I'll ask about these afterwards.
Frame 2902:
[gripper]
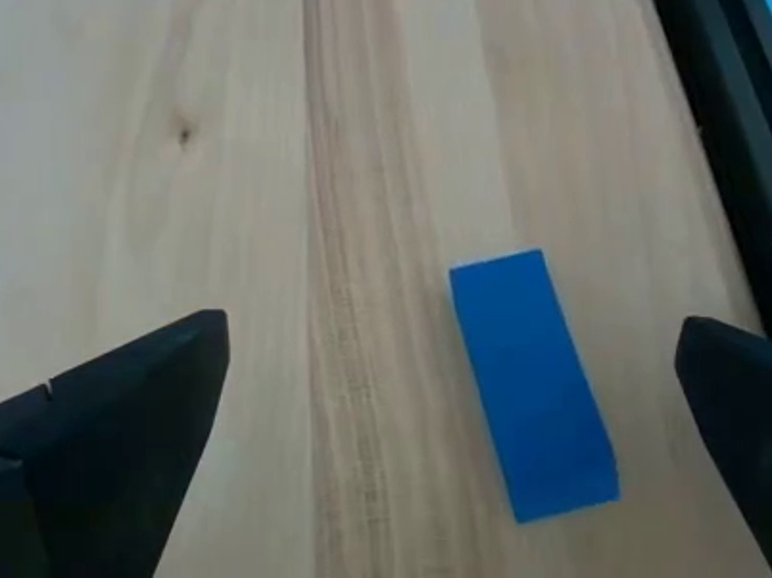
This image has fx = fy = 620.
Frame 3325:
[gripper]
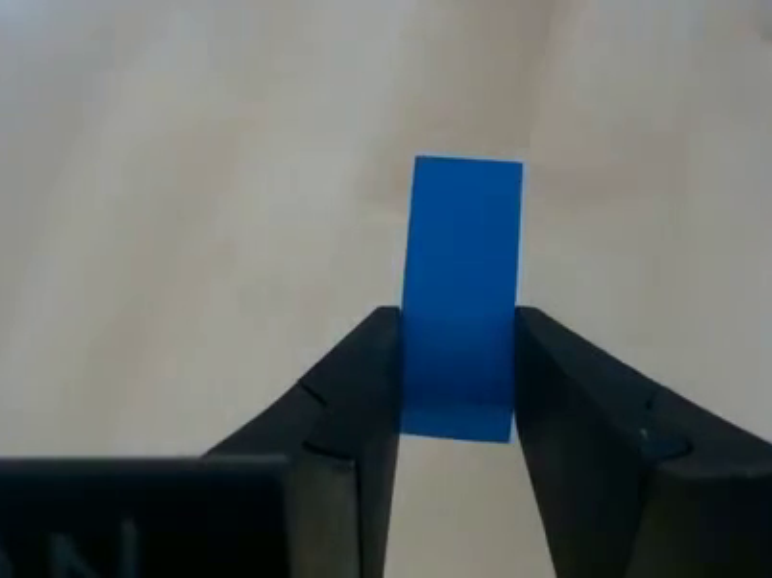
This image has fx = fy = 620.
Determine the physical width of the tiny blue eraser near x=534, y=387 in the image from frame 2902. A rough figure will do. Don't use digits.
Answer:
Two centimetres
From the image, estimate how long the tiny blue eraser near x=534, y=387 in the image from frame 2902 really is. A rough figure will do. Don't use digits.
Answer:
Five centimetres
